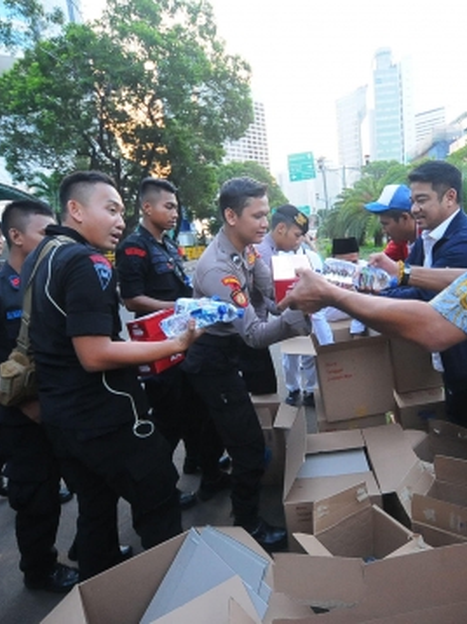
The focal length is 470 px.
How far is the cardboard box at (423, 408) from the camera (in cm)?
278.7
